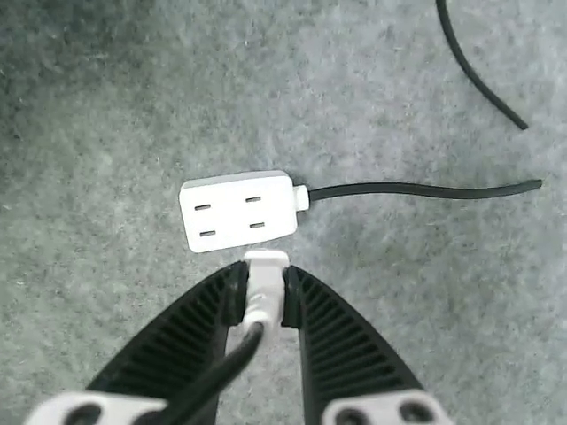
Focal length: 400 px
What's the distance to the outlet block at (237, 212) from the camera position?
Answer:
17.4 cm
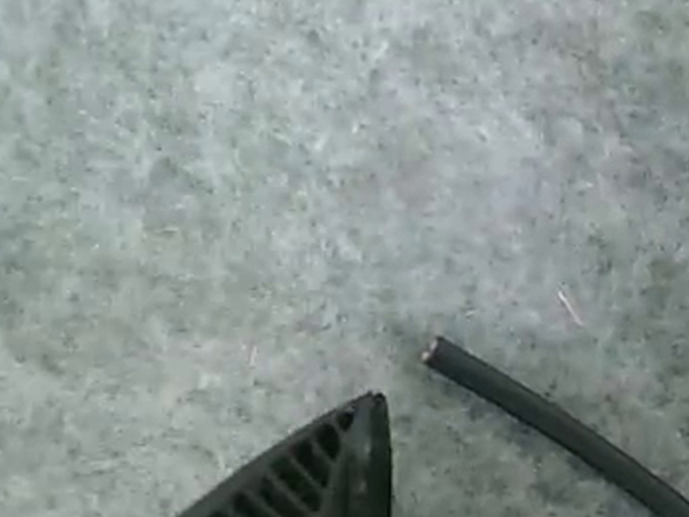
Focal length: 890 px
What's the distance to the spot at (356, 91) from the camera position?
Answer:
16.3 cm
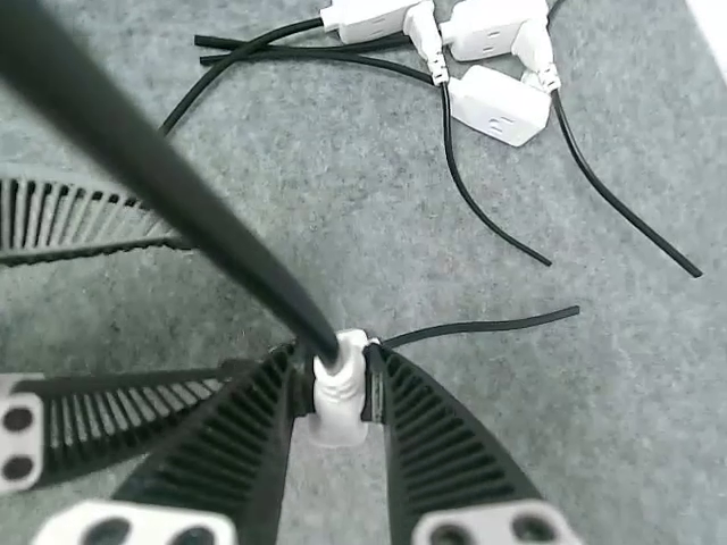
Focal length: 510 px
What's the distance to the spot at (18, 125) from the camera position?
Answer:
23.9 cm
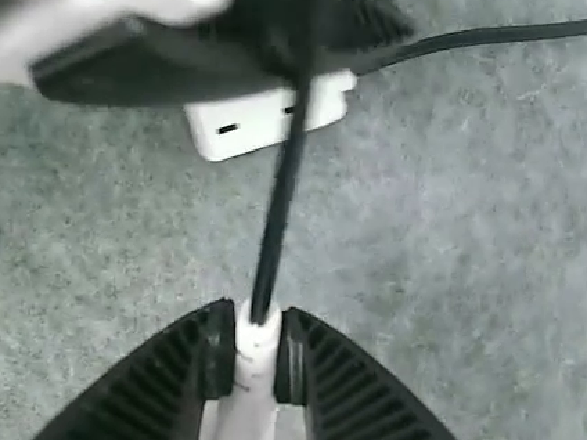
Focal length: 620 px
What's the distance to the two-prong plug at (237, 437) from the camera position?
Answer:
12.4 cm
